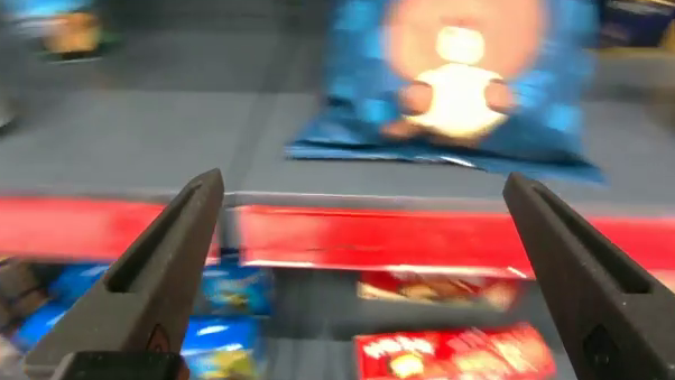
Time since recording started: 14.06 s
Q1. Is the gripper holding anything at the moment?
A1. No, its two fingers are open with nothing between them.

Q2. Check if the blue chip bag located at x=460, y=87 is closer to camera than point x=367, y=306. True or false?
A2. true

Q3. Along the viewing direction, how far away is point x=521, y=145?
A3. 24.2 cm from the camera.

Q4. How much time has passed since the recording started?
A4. 14.06 s

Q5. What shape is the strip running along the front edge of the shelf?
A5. A long, thin rectangle

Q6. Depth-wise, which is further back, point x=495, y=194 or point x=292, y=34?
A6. Point x=292, y=34, I'd say.

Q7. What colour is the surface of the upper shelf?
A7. The upper shelf is grey.

